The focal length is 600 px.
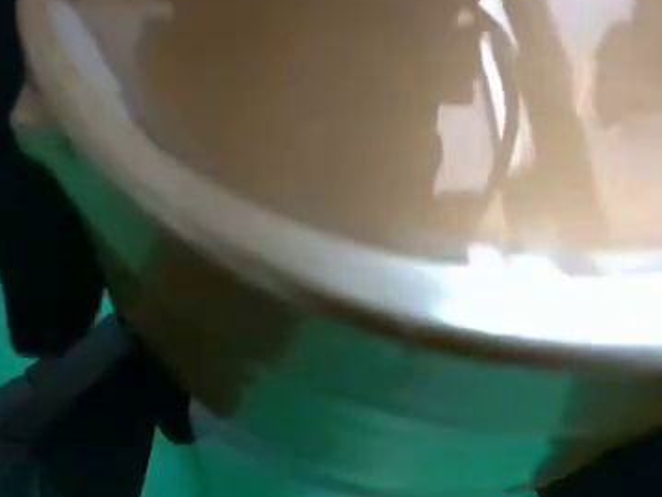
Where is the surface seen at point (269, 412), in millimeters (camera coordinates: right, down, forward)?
(-7, 19, 69)

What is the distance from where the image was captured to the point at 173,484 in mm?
230

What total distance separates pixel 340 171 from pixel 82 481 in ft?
0.155

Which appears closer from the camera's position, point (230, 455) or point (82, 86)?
point (82, 86)

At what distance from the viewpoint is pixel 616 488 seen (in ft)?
0.248

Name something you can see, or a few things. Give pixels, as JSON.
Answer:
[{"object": "clear lid", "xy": [451, 88]}]

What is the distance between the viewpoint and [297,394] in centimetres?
6.3

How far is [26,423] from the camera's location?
0.195 feet

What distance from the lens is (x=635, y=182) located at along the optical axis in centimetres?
6.4

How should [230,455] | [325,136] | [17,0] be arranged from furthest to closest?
[230,455] > [325,136] > [17,0]

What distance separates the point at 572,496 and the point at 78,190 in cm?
7.4

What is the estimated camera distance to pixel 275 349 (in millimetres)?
58

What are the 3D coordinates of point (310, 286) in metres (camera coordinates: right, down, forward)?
(-0.002, 0.003, 0.050)

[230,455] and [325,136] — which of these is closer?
[325,136]

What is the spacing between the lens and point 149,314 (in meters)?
0.068

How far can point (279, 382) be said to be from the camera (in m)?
0.063

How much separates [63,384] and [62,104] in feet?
0.116
